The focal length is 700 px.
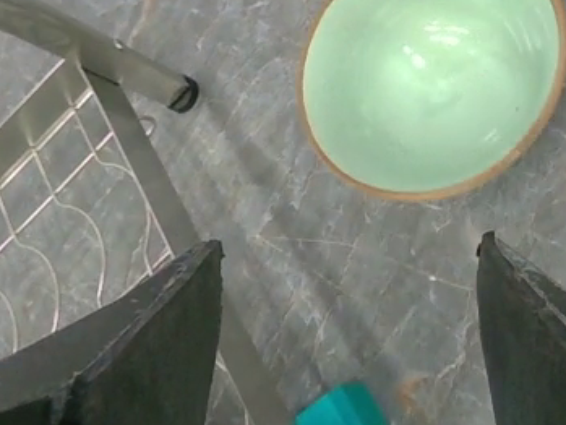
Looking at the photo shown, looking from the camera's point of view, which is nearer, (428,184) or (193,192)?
(428,184)

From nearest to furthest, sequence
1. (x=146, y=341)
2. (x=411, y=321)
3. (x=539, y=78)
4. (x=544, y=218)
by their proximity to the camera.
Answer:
1. (x=146, y=341)
2. (x=539, y=78)
3. (x=544, y=218)
4. (x=411, y=321)

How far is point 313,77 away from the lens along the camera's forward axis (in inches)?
12.52

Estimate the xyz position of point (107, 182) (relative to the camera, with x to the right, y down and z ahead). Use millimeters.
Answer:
(-112, -20, 468)

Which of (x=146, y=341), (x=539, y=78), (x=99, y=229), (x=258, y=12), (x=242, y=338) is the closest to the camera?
(x=146, y=341)

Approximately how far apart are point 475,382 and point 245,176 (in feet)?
0.568

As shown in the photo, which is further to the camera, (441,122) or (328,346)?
(328,346)

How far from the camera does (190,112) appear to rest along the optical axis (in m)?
0.439

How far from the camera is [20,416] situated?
0.064m

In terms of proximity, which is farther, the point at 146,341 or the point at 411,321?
the point at 411,321

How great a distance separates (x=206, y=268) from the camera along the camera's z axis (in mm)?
131

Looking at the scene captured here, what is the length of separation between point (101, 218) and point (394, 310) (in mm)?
216

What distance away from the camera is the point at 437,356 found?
324 millimetres

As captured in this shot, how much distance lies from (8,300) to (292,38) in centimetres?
26.4

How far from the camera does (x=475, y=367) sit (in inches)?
12.30

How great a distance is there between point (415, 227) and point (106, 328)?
25.9 cm

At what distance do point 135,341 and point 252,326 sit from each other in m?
0.294

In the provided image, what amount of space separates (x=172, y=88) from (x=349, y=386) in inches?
8.31

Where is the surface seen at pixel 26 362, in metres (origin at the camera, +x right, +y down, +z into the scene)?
(-0.030, 0.018, 0.089)

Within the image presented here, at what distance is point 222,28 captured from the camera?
0.438 metres

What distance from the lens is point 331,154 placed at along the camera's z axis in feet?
0.988

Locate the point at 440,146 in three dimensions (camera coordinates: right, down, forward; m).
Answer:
(0.071, -0.029, 0.307)

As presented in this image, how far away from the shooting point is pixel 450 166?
0.953 feet
